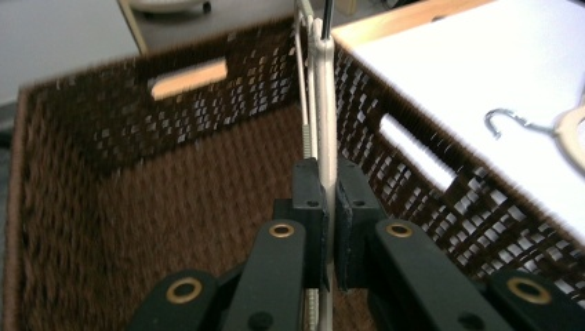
1. Tell me how far it is between the surface at x=395, y=116 and the surface at x=144, y=259. Give it in cm. Number only.
25.2
2. What's the camera's distance to the surface at x=482, y=141? Give it in cm. Number only.
36.6
3. distance camera the surface at x=255, y=77
Give it in cm. Number only.
34.1
